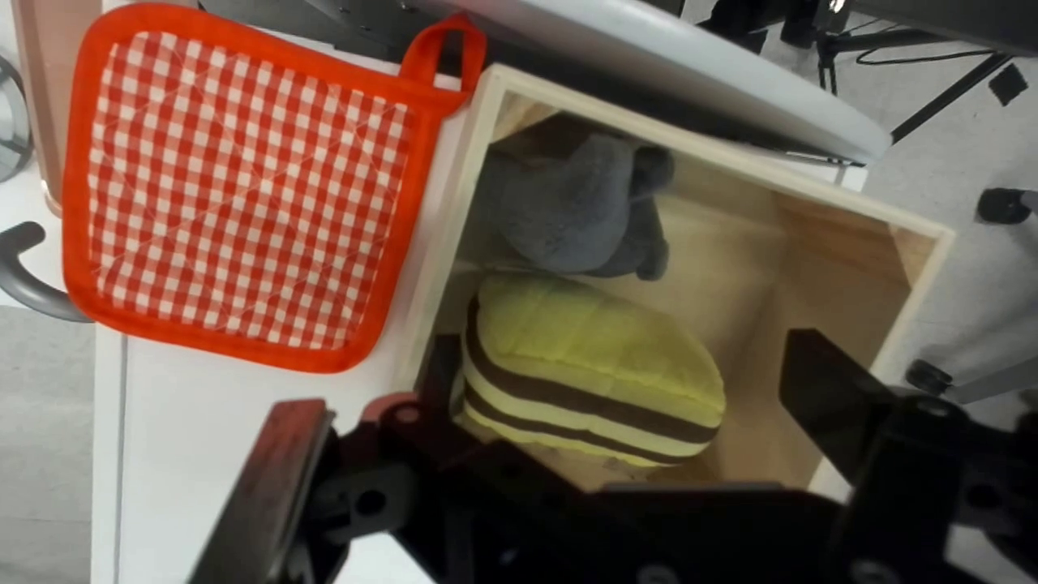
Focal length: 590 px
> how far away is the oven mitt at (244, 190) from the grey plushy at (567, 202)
About 111 mm.
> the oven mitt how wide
About 109 mm.
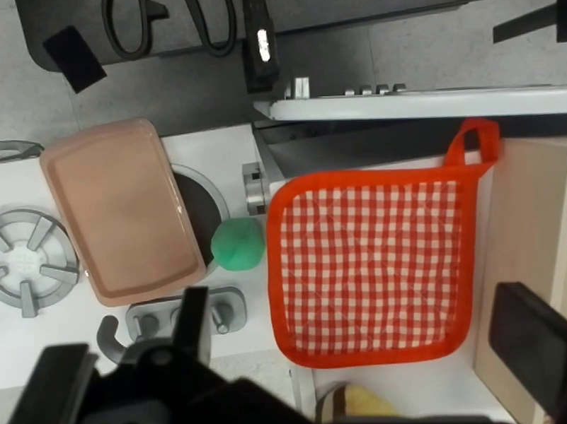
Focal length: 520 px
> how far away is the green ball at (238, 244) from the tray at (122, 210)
About 156 mm.
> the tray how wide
About 148 mm.
